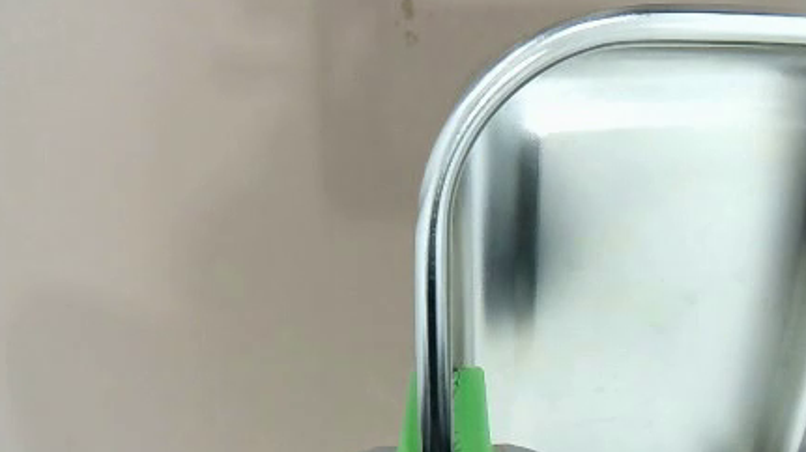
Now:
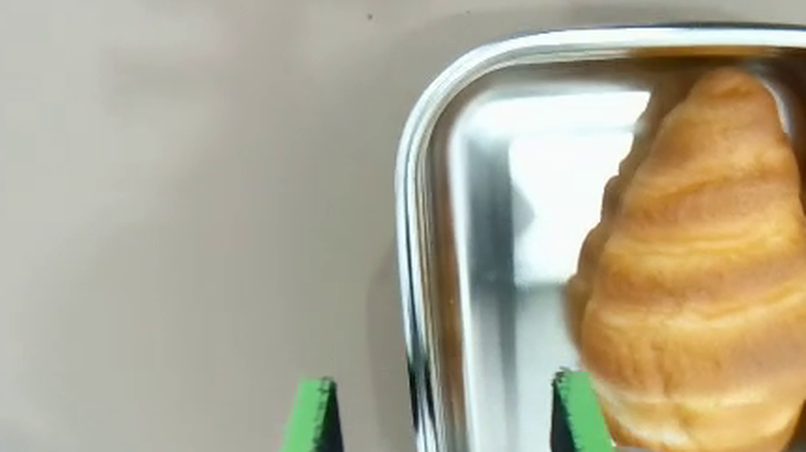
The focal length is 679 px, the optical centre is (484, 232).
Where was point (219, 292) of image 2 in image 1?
[176, 164]
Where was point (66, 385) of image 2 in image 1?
[82, 237]
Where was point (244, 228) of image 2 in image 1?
[190, 123]
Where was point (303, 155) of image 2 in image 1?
[223, 77]
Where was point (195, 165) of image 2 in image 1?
[163, 87]
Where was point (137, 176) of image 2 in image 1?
[131, 96]
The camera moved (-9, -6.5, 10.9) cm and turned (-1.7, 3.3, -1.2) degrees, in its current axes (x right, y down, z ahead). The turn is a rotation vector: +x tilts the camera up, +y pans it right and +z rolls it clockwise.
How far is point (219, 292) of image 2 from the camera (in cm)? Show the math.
Match in image 1: (176, 164)
Lens distortion: too large to triangulate
Estimated depth: about 19.5 cm
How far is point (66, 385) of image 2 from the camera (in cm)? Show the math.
Match in image 1: (82, 237)
Lens distortion: too large to triangulate
Estimated depth: about 20.0 cm
